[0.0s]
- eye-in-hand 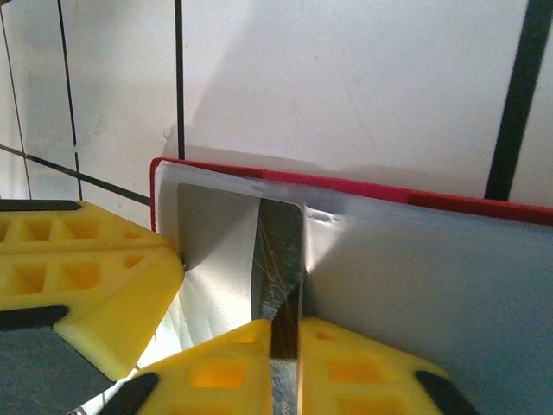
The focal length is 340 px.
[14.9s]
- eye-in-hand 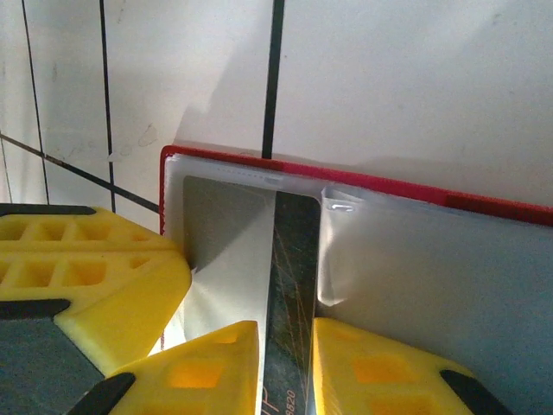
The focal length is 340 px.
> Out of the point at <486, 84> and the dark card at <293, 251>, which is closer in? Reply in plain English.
In this photo, of the point at <486, 84> and the dark card at <293, 251>, the one closer to the camera is the point at <486, 84>.
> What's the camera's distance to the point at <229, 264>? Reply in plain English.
By my estimate, the point at <229, 264> is 11.2 centimetres from the camera.
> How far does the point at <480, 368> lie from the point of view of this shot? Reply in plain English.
By my estimate, the point at <480, 368> is 6.8 centimetres from the camera.
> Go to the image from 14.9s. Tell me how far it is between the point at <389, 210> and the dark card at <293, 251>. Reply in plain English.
The direct distance between the point at <389, 210> and the dark card at <293, 251> works out to 3.0 centimetres.
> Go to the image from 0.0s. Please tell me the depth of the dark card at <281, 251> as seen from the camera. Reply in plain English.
In camera coordinates, the dark card at <281, 251> has a depth of 9.0 centimetres.
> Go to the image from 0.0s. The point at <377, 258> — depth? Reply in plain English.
The range from the camera to the point at <377, 258> is 7.4 centimetres.
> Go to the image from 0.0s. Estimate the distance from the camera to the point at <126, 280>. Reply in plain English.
The distance from the camera to the point at <126, 280> comes out to 9.6 centimetres.
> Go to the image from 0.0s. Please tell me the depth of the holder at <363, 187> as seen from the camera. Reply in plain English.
The camera sees the holder at <363, 187> at a depth of 8.0 centimetres.
